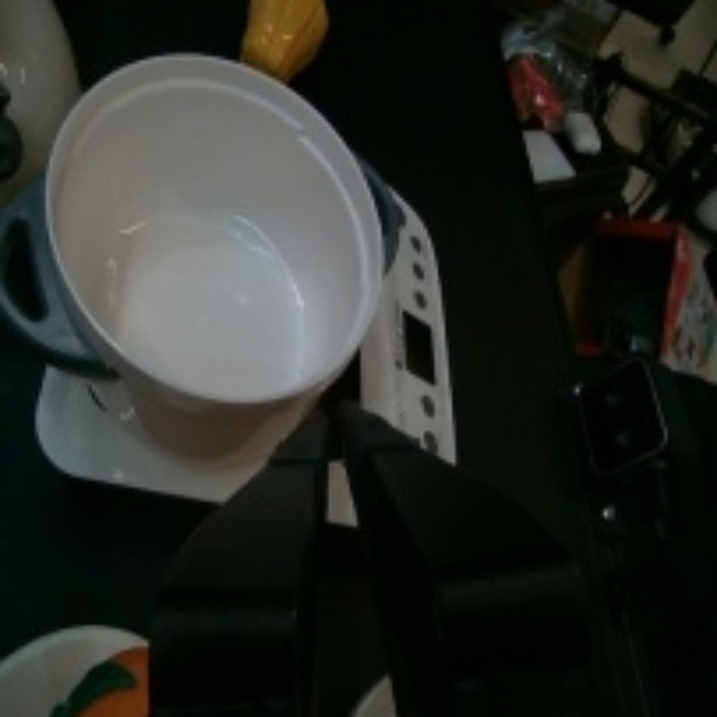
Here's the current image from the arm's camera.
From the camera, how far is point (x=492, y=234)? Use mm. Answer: 384 millimeters.
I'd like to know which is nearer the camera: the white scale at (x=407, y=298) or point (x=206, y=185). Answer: Point (x=206, y=185).
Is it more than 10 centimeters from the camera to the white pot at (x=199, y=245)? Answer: Yes.
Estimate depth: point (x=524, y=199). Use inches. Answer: 16.3 inches.
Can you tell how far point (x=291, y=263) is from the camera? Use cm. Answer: 25.0 centimeters.
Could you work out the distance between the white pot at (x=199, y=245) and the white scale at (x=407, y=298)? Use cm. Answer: 11.3 centimeters.
